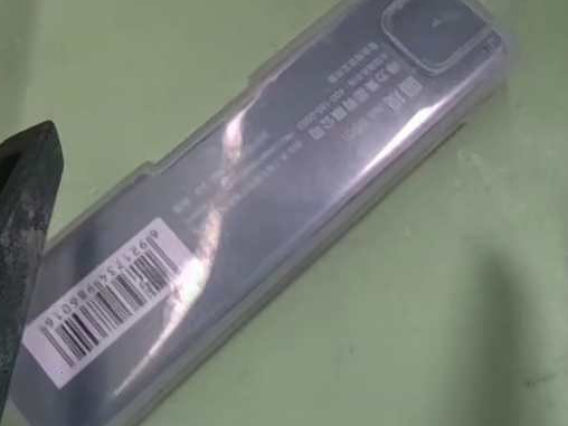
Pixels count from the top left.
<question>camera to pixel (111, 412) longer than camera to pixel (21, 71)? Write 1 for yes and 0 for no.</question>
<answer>0</answer>
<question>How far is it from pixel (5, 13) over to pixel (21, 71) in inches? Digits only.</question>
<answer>0.6</answer>
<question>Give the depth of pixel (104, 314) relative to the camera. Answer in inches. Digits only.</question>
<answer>5.3</answer>
